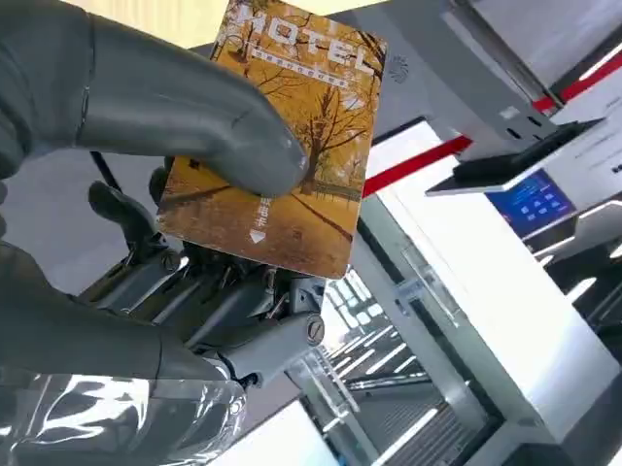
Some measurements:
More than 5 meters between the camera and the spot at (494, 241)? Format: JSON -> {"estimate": false}
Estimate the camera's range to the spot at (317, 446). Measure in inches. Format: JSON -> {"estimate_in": 114.0}
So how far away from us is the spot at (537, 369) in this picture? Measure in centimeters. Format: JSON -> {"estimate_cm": 313.7}
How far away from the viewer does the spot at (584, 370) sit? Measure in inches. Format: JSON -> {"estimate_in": 127.7}
